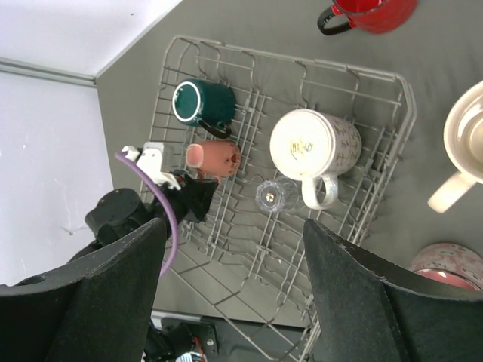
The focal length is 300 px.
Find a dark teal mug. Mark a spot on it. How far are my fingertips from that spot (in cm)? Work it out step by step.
Where the fingertips would meet: pixel (234, 223), depth: about 14.9 cm
Dark teal mug: pixel (202, 102), depth: about 50.5 cm
Forward = object depth - fingertip depth = 50.5 - 14.9 = 35.6 cm
Right of the fingertips: about -6.3 cm
Down from the fingertips: about -15.9 cm
Straight-line distance = sqrt(forward^2 + right^2 + down^2) = sqrt(35.6^2 + (-6.3)^2 + (-15.9)^2) = 39.5 cm
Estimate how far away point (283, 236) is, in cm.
52.5
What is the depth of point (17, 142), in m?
0.777
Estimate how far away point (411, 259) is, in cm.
40.2
